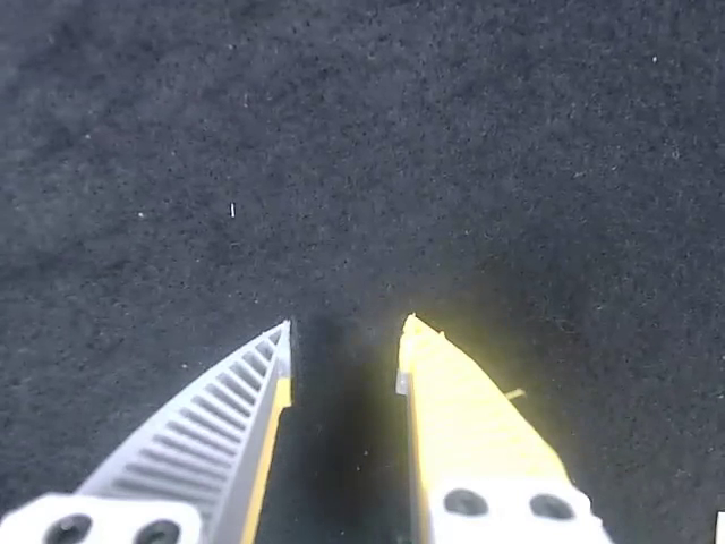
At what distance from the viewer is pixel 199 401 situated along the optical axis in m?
0.097

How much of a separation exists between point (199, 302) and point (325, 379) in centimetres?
3.9

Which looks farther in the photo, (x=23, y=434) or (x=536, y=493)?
(x=23, y=434)

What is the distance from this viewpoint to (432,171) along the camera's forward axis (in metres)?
0.140

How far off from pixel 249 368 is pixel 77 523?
44 millimetres

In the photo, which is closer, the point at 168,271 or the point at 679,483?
the point at 168,271

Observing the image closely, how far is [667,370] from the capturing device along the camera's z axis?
0.161 m

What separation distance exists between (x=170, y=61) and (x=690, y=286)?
16.3 cm

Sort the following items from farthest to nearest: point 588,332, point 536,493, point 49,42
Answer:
point 588,332 → point 49,42 → point 536,493

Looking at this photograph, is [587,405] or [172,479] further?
[587,405]

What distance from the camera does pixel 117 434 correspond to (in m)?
0.131

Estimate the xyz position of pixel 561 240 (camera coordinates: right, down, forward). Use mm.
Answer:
(61, -7, 150)

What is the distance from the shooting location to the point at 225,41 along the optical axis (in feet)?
0.413

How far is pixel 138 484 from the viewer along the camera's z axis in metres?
0.078

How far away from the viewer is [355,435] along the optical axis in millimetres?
143

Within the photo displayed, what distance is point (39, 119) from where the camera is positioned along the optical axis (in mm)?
120

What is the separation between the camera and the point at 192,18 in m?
0.124

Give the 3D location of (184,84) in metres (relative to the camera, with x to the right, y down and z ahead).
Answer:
(-0.040, -0.044, 0.125)

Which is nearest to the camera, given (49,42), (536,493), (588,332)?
(536,493)

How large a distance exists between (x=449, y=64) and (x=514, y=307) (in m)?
0.070

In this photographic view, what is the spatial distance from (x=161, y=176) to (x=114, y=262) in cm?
2.4

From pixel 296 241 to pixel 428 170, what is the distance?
0.041m

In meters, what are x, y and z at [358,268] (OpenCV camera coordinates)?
(0.002, 0.001, 0.139)
